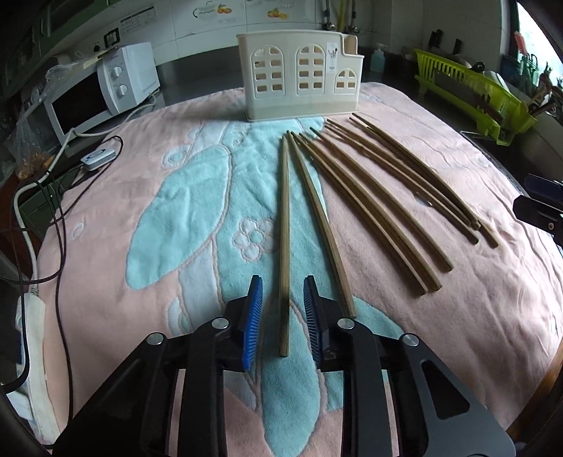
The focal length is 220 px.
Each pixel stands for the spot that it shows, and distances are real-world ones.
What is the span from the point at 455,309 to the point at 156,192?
0.998 feet

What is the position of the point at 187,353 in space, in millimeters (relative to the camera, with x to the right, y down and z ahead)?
(-35, 46, 64)

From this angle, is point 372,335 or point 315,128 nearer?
point 372,335

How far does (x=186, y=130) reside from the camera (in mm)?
305

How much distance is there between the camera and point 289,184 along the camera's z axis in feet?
0.674

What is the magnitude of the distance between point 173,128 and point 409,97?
64.8cm

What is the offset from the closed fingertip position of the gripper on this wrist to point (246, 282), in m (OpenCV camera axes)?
(-0.025, 0.004, 0.014)

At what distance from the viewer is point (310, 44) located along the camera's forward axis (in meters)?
0.218

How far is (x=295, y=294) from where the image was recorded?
139mm

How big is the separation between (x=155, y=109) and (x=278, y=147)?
0.484 m

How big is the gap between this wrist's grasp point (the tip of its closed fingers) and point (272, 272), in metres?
0.021

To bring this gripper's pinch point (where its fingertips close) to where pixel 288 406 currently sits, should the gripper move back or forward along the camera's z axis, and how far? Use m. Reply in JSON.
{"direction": "back", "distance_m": 0.037}

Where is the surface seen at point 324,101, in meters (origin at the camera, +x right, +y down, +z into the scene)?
(0.064, -0.198, 0.296)

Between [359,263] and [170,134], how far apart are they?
1.117 feet

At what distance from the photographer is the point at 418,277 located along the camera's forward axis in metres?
0.137

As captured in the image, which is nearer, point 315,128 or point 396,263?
point 396,263

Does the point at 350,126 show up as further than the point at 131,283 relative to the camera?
Yes

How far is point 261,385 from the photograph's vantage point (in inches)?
4.04

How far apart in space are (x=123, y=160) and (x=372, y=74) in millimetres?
952

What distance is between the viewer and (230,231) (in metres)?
0.174

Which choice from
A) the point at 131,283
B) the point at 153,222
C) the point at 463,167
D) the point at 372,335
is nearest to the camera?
the point at 372,335

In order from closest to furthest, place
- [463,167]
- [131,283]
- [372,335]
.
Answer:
[372,335]
[131,283]
[463,167]

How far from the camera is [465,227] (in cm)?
15.9

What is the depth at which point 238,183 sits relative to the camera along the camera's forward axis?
20.9 cm

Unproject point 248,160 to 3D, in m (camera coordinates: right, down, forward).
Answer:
(-0.039, -0.075, 0.234)

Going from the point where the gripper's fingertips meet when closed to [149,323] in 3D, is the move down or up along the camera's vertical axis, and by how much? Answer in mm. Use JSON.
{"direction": "down", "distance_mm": 34}

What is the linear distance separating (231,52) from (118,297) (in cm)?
105.3
